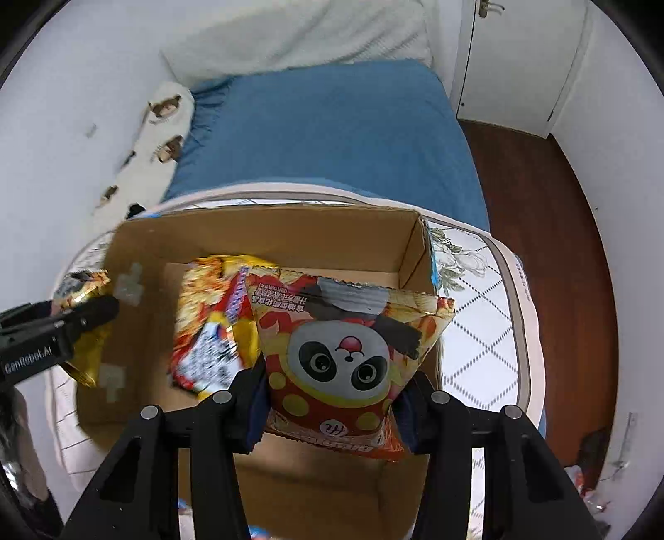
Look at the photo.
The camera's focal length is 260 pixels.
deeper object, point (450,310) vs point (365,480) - Point (365,480)
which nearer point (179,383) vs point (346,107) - Point (179,383)
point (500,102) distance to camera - 111cm
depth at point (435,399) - 7cm
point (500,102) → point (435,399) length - 196cm
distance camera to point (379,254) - 23cm
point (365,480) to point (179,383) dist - 23cm
